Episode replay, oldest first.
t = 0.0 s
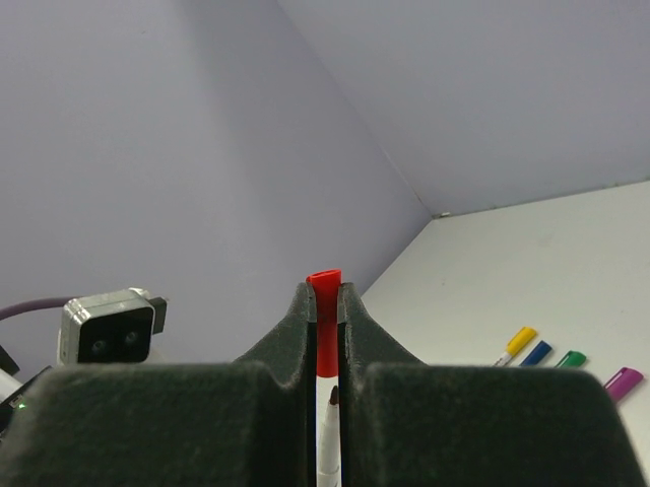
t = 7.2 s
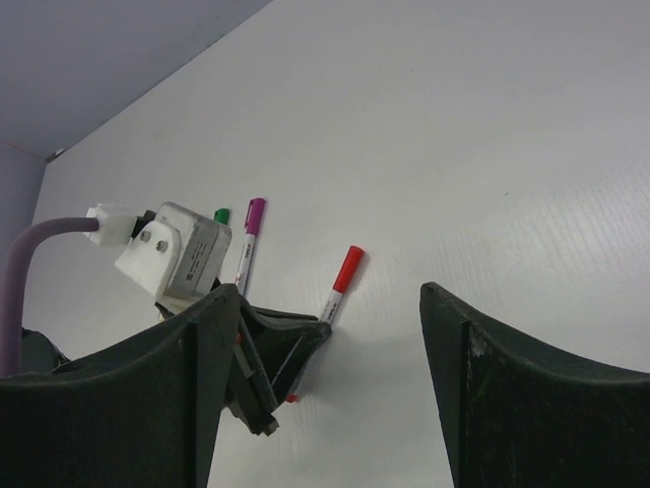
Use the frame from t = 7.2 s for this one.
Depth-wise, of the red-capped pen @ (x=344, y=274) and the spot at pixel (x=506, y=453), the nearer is the spot at pixel (x=506, y=453).
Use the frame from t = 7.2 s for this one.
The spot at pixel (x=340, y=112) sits 41.2 centimetres from the camera.
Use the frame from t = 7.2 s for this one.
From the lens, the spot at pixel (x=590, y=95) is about 28.3 centimetres away.
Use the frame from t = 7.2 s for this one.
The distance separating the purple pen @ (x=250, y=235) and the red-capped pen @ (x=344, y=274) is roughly 12.8 centimetres.
